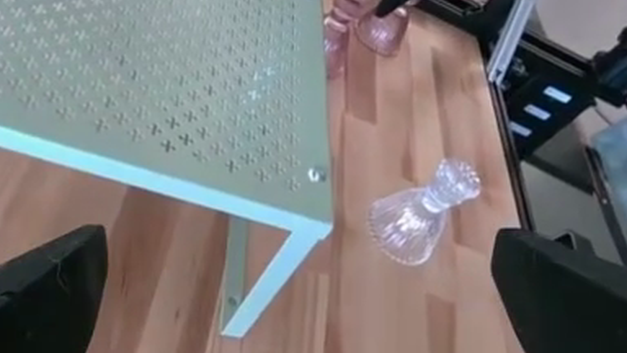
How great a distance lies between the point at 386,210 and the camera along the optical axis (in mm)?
511

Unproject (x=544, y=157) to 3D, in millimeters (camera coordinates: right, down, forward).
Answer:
(1074, -89, 2611)

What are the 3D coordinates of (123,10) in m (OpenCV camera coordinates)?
(-0.109, -0.095, 0.291)

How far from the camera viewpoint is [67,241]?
0.092 metres

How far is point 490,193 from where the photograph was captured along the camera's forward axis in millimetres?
624

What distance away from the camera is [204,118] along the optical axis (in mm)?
270

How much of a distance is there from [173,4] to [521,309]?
0.278m

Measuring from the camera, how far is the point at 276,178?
269 mm

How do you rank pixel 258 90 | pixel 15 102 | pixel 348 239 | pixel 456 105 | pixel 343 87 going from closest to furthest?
pixel 15 102, pixel 258 90, pixel 348 239, pixel 343 87, pixel 456 105

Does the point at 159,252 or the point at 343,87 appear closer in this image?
the point at 159,252

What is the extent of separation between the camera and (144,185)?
9.41 inches

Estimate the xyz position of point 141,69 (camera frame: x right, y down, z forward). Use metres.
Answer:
(-0.091, -0.056, 0.270)

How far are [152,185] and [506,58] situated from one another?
0.689 meters

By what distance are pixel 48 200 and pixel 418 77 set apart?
495 millimetres

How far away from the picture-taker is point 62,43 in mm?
256

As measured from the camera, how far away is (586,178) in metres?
2.678

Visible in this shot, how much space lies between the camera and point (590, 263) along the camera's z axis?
9.2 cm

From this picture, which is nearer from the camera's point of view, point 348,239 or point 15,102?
point 15,102

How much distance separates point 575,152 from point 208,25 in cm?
282.3

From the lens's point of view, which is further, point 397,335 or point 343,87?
point 343,87

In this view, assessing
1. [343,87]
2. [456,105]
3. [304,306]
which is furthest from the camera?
[456,105]

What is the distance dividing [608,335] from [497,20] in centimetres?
83.2

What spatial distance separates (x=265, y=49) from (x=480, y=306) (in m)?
0.326
